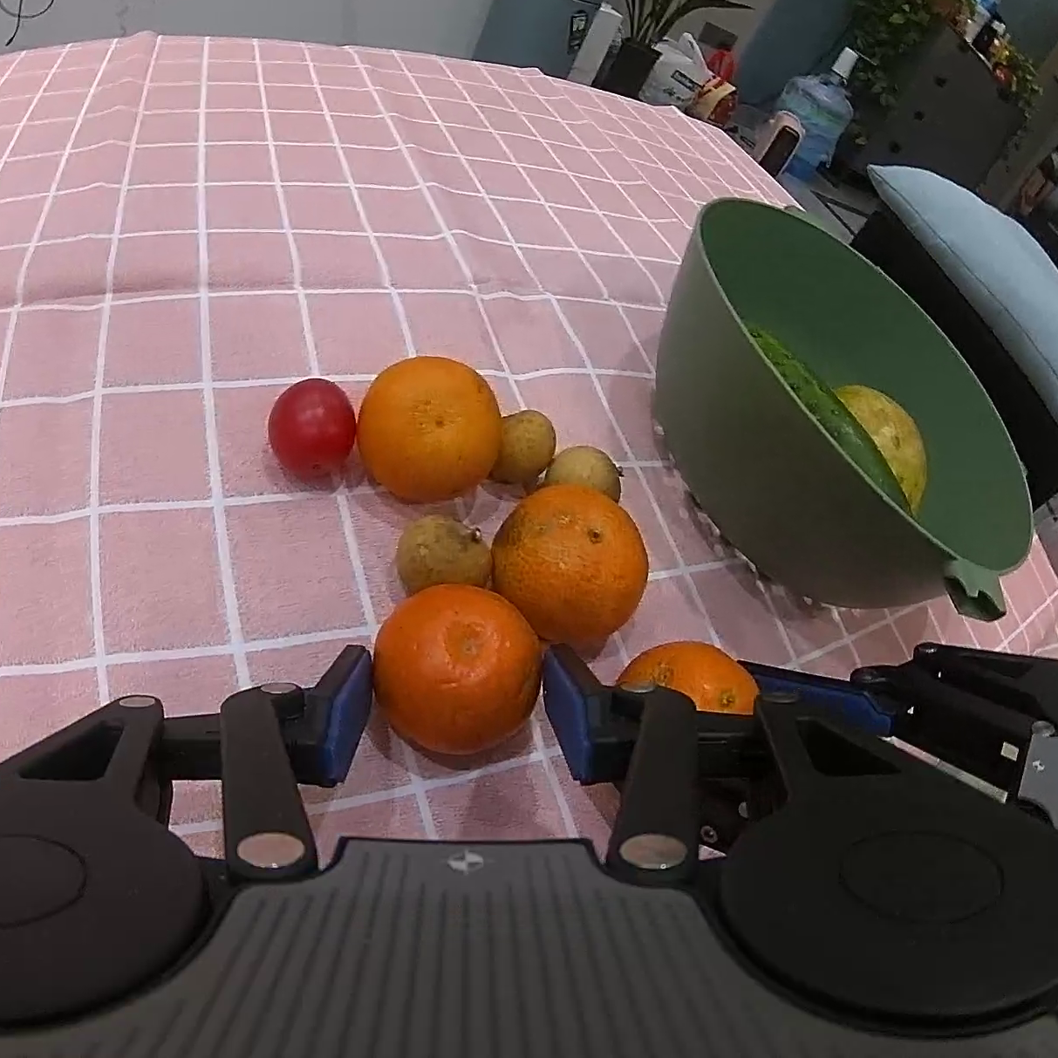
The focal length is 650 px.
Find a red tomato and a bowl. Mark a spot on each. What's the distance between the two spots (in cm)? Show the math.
Red tomato: at (311, 428), depth ≈ 18.4 cm
Bowl: at (724, 378), depth ≈ 19.6 cm
Difference in the image plane ≈ 12.9 cm
Depth difference = 19.6 - 18.4 = 1.2 cm
Distance = √(difference in the image plane² + depth difference²) = √(12.9² + 1.2²) = 13.0 cm
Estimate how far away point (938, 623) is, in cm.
26.0
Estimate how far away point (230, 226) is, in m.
0.25
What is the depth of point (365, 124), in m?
0.34
